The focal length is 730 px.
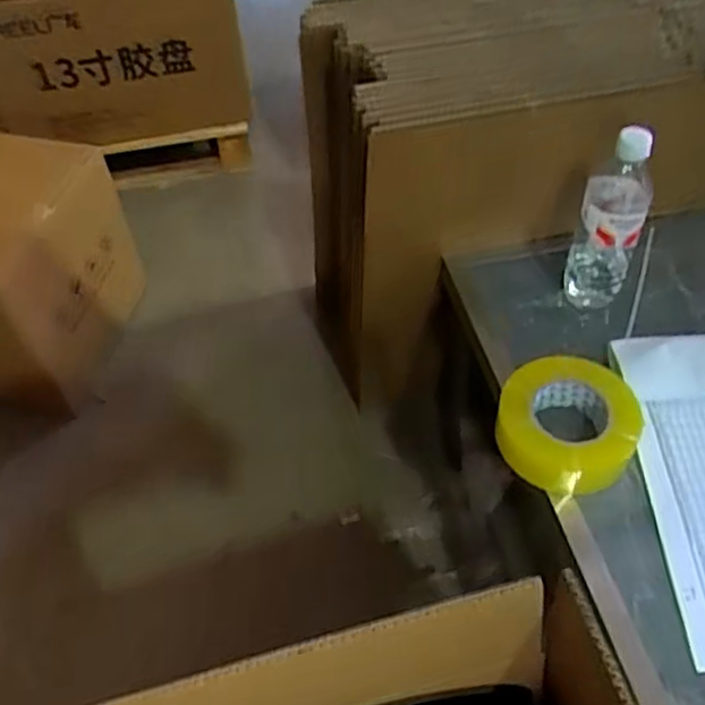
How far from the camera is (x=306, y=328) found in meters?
1.55

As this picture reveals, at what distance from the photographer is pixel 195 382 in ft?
5.28

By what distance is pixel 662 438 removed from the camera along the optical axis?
751 millimetres

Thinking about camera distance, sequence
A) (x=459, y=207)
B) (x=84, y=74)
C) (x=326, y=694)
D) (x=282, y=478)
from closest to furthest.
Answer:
(x=326, y=694), (x=459, y=207), (x=282, y=478), (x=84, y=74)

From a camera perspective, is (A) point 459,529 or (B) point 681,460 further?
(A) point 459,529

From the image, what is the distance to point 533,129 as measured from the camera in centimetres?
76.8

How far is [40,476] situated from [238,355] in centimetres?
47.9

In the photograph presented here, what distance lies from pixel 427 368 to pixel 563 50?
49.7cm

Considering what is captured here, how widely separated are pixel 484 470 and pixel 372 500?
0.812 feet

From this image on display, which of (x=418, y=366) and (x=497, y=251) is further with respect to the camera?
(x=418, y=366)

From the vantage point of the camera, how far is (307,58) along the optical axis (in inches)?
37.91

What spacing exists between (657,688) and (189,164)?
1.51 m

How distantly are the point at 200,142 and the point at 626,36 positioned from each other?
1.09 meters

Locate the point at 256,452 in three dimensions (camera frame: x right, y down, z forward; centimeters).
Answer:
(-17.2, 18.0, 132.1)

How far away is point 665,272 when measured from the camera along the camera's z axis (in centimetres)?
89.6

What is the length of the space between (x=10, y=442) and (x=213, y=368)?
45.5 centimetres

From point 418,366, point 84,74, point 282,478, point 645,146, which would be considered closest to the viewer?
point 645,146

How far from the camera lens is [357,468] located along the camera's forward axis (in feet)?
4.17

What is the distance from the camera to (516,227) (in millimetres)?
926

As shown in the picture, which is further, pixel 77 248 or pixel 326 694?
pixel 77 248

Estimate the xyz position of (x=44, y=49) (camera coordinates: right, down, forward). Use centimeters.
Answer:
(-62.4, -61.4, 148.8)

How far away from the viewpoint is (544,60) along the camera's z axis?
0.87 m

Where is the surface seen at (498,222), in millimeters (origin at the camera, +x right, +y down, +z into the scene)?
(183, -163, 922)
